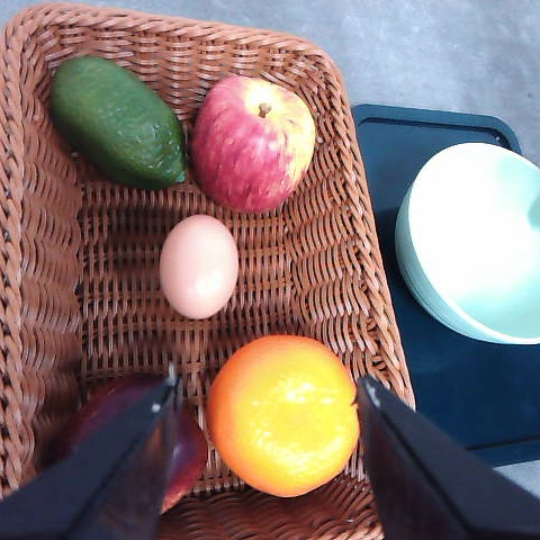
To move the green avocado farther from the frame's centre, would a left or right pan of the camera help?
Right.
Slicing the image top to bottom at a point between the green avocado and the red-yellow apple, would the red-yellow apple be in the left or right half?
Right.
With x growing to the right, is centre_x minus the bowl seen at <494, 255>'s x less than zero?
Yes.
